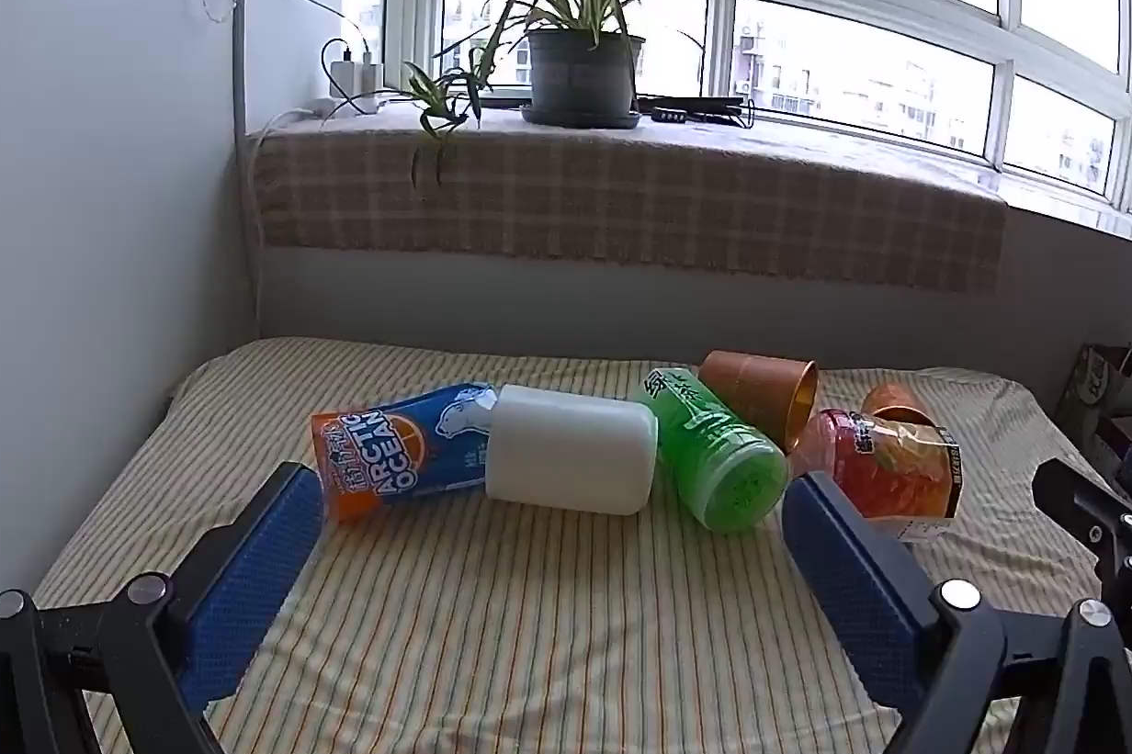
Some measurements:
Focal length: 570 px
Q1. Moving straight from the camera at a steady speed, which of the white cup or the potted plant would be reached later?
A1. the potted plant

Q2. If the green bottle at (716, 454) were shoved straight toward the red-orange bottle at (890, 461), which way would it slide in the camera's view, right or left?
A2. right

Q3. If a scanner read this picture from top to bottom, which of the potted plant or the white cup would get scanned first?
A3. the potted plant

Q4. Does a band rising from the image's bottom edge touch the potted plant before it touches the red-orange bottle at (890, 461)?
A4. no

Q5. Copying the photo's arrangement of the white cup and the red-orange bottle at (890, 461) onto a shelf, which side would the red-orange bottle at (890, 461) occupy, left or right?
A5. right

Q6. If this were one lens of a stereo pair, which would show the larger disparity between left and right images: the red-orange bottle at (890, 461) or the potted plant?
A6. the red-orange bottle

